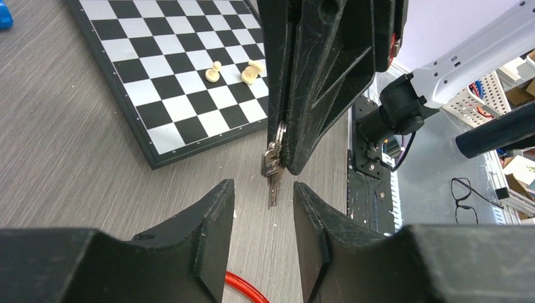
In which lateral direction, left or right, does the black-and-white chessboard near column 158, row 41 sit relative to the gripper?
Left
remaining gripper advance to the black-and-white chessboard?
30.3cm
